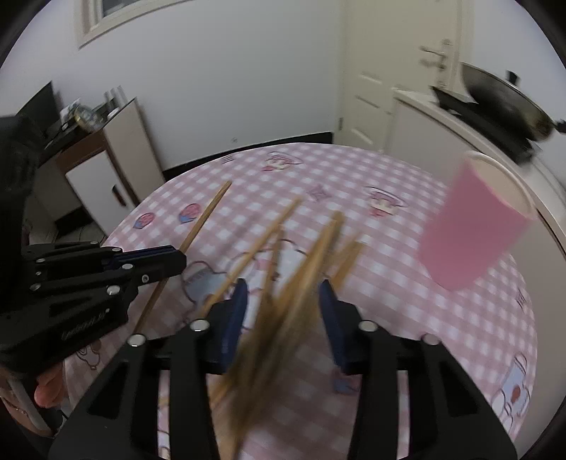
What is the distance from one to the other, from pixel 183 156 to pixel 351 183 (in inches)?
58.43

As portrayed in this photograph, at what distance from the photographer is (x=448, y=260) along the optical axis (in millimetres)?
149

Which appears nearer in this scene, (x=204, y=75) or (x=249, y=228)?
(x=249, y=228)

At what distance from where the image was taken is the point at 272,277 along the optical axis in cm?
18.5

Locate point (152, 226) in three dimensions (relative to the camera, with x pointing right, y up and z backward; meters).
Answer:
(-0.155, 0.005, -0.231)

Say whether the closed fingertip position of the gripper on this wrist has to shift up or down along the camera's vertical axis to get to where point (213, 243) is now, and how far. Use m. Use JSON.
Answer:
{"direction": "up", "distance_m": 0.024}

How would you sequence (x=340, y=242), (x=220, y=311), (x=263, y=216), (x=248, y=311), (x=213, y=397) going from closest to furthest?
(x=220, y=311)
(x=213, y=397)
(x=248, y=311)
(x=340, y=242)
(x=263, y=216)

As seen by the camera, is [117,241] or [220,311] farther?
[117,241]

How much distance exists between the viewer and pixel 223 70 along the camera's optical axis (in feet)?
3.494

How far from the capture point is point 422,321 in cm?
14.7

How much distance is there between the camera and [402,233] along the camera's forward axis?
0.208 m

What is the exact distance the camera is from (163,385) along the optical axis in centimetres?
12.0

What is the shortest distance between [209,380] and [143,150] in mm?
1313

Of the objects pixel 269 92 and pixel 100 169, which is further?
pixel 269 92

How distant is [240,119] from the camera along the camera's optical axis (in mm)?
1364

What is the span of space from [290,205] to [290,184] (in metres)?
0.038

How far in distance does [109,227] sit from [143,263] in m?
1.100

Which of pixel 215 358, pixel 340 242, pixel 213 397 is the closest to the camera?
pixel 215 358

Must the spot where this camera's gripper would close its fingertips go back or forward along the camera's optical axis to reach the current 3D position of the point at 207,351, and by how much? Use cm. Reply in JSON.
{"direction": "back", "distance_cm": 6.1}

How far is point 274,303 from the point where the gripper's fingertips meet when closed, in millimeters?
39

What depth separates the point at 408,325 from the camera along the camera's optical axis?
14.6cm

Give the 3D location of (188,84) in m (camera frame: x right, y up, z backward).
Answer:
(-0.586, 0.912, -1.053)

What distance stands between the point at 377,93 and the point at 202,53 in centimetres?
107.9

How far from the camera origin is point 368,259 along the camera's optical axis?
191mm

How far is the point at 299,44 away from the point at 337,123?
0.696 meters

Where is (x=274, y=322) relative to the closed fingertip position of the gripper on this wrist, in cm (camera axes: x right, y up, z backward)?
(-0.7, -3.0, -2.1)

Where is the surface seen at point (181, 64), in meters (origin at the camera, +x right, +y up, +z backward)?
(-0.610, 1.006, -0.939)
